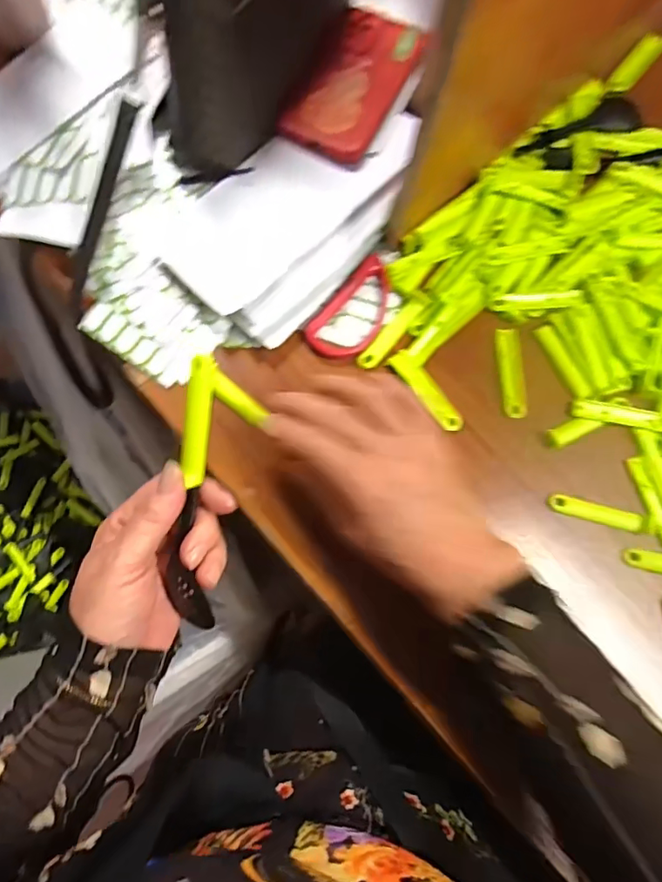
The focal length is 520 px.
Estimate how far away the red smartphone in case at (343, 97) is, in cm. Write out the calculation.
Opposite edges: (401, 22), (317, 154)
Actual size ≈ 13.4 cm
Size in pixels = √((401 − 317)² + (154 − 22)²) = 156 px
Depth = focal length × actual size / size in pixels = 520 × 13.4 / 156 = 44.7 cm
